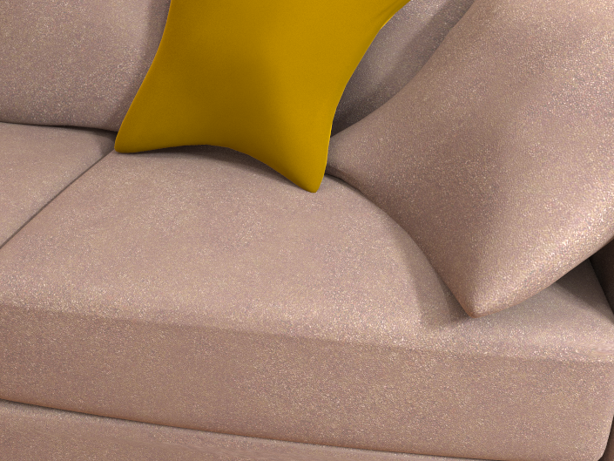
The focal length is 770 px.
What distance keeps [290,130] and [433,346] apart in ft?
1.75

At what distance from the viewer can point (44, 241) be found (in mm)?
1317

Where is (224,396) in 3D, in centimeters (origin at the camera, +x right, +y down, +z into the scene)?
(-13, 26, 122)

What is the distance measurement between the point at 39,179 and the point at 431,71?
2.67 ft

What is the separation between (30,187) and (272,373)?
2.20 feet

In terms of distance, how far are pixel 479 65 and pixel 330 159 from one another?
0.35 metres

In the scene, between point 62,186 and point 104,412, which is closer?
point 104,412

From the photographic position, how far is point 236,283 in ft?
3.96

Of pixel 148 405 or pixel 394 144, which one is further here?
pixel 394 144

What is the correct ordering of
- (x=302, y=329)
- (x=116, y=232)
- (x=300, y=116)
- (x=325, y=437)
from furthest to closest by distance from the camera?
1. (x=300, y=116)
2. (x=116, y=232)
3. (x=325, y=437)
4. (x=302, y=329)

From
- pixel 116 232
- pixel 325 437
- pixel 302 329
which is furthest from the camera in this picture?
pixel 116 232

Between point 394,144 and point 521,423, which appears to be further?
point 394,144

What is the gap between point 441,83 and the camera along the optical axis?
4.53ft

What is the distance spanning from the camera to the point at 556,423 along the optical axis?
1174mm

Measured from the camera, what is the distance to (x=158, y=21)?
1.77 metres

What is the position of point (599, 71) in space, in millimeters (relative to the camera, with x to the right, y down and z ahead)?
(429, -234, 1131)

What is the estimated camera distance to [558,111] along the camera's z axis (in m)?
1.13

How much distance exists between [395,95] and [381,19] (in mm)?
153

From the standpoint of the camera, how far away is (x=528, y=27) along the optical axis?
4.20ft

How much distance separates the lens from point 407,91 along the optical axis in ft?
4.88

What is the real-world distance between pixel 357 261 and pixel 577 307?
34 centimetres

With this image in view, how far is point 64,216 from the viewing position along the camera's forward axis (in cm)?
141

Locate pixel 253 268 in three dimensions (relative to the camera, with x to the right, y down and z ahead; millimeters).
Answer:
(-87, 61, 1240)
